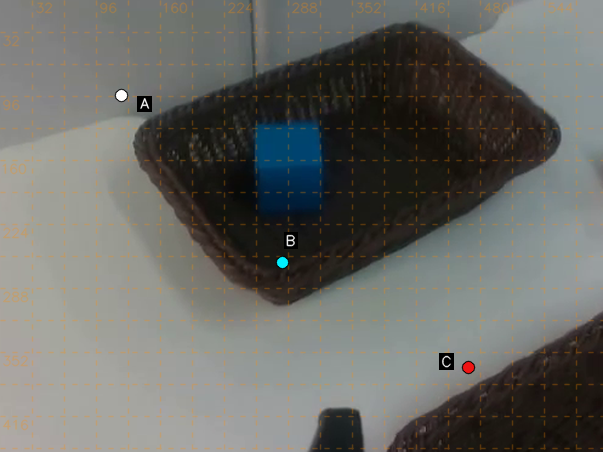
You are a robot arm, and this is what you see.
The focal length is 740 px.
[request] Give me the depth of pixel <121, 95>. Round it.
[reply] 0.66 m
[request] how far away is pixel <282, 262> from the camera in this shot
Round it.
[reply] 0.55 m
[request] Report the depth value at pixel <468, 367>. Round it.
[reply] 0.51 m
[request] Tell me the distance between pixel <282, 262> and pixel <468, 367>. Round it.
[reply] 0.15 m
